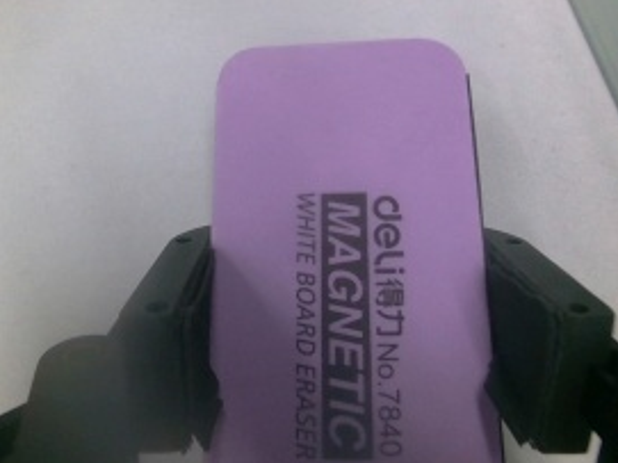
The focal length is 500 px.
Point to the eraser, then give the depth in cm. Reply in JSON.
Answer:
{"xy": [345, 188], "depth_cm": 8.1}

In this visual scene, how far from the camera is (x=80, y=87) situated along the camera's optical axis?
13.4 centimetres

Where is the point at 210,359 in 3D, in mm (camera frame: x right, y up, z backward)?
(-15, -20, -76)

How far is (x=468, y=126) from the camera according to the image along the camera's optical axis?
0.083m

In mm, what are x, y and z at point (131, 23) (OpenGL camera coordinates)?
(-50, 59, -139)

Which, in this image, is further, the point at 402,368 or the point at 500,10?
the point at 500,10

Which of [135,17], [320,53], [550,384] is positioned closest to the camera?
[550,384]

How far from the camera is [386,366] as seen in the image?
0.073 m

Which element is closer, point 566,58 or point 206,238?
point 206,238

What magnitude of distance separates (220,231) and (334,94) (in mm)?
30

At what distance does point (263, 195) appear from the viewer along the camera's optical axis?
82 millimetres

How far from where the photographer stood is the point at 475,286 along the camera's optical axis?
7.6 cm

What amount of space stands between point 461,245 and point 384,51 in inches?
1.43

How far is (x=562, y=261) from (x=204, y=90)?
9.9 centimetres

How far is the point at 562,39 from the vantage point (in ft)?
0.425

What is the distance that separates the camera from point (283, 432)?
72mm

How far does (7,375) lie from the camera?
0.377 ft
